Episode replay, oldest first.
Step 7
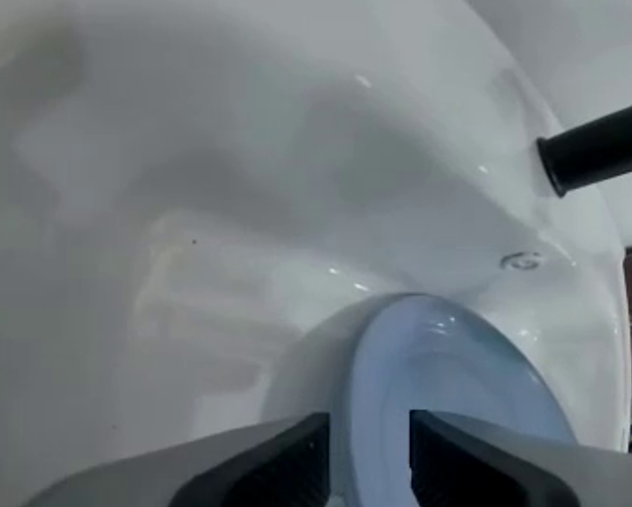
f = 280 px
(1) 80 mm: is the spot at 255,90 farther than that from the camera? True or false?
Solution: True
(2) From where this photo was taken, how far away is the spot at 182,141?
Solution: Approx. 113 mm
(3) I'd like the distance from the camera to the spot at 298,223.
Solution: Approx. 161 mm
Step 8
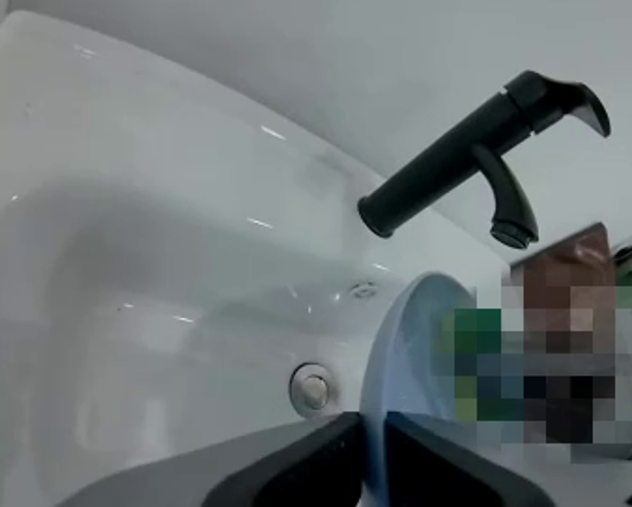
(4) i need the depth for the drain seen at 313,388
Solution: Approx. 278 mm
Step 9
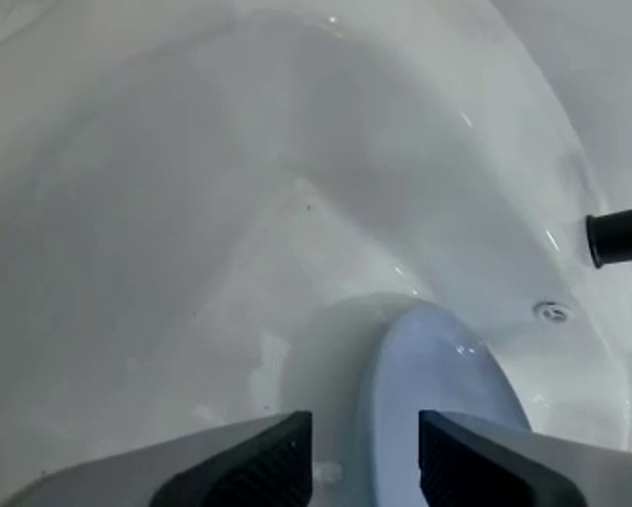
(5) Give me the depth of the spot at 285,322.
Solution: Approx. 185 mm
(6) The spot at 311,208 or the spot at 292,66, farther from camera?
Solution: The spot at 311,208
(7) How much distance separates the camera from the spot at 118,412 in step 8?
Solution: Approx. 179 mm
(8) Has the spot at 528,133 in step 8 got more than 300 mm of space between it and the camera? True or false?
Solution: False
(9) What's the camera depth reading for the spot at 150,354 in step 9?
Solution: Approx. 145 mm
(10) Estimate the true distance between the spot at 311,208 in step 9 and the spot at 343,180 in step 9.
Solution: Approx. 30 mm
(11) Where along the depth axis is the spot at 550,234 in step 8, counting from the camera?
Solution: Approx. 416 mm
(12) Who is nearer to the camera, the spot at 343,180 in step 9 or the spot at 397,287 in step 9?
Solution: The spot at 343,180 in step 9
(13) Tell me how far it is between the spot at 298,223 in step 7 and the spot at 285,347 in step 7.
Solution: Approx. 75 mm
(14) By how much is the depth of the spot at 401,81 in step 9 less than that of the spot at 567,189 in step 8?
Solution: 205 mm
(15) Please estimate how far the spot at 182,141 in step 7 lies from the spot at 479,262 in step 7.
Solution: Approx. 194 mm
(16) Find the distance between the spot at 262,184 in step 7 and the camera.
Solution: Approx. 136 mm
